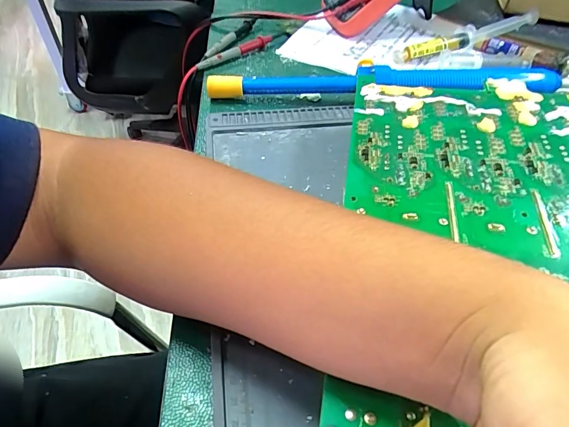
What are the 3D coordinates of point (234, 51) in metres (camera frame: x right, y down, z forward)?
(-0.056, -0.179, 0.433)

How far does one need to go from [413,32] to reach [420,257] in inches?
18.01

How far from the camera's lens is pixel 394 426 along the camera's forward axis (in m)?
0.153

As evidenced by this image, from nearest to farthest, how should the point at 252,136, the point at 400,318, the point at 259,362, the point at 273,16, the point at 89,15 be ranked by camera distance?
the point at 400,318 → the point at 259,362 → the point at 252,136 → the point at 273,16 → the point at 89,15

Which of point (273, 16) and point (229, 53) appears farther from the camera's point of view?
point (273, 16)

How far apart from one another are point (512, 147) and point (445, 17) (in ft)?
1.102

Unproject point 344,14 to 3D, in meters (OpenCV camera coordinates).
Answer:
(0.072, -0.240, 0.476)

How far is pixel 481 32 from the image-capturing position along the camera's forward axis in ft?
1.454

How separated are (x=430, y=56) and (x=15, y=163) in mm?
411

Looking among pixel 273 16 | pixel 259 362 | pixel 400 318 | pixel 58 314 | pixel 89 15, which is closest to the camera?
pixel 400 318

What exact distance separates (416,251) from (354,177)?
122 millimetres

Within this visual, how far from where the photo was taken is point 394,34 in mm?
507

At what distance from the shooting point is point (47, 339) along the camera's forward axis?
1031 millimetres

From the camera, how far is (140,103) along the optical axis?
1020mm

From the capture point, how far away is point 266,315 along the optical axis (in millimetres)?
157

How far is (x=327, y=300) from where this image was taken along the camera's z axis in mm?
139

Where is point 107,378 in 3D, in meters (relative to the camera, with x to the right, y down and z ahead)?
(-0.185, 0.172, 0.405)

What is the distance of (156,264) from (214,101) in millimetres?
242

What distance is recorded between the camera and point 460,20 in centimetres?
51.8

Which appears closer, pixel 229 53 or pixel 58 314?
pixel 229 53

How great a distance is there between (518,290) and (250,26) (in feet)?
1.534

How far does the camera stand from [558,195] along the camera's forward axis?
0.746 ft

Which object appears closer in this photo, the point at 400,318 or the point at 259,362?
the point at 400,318
